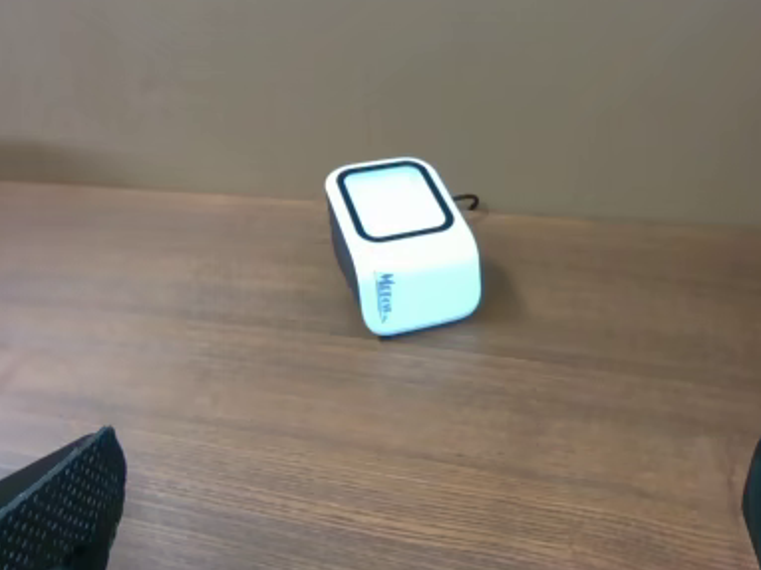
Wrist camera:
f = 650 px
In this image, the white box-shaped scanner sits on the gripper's left.
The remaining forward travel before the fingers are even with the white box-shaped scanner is 0.325 m.
